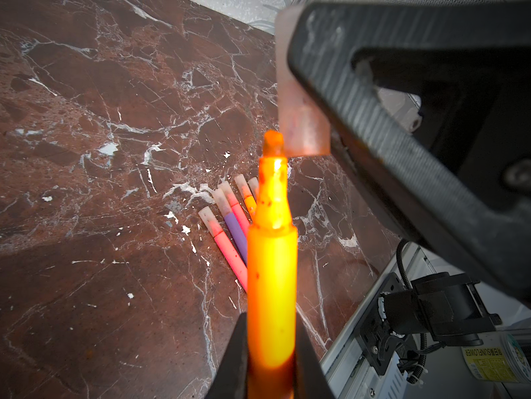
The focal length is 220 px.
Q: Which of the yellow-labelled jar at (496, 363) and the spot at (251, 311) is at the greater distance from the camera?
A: the yellow-labelled jar at (496, 363)
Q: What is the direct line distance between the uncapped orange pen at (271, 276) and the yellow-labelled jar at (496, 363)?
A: 67.6 cm
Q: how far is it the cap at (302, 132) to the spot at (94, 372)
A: 23.6 cm
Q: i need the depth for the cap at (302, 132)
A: 6.1 cm
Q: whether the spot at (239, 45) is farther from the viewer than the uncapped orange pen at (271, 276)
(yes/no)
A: yes
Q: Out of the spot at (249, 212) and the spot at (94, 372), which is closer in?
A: the spot at (94, 372)
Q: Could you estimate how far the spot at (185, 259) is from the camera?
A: 25.7 cm
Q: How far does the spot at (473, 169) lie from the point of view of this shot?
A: 6.3 cm
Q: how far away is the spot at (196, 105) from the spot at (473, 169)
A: 38.6 cm
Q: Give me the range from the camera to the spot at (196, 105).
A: 37.8 cm
